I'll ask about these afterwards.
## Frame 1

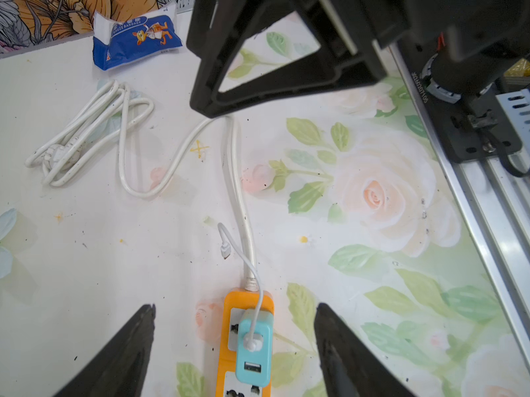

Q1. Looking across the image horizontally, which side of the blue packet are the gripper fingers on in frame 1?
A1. Right

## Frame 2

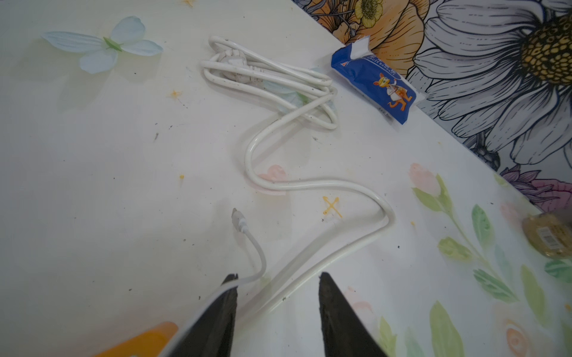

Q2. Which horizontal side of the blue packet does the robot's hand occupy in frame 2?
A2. Left

